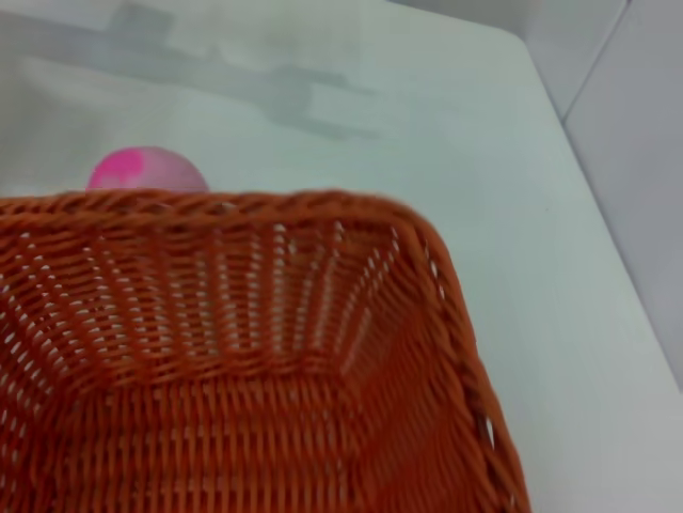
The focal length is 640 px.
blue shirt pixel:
blue shirt not visible
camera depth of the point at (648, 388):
395 mm
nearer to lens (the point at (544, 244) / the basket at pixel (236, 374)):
the basket at pixel (236, 374)
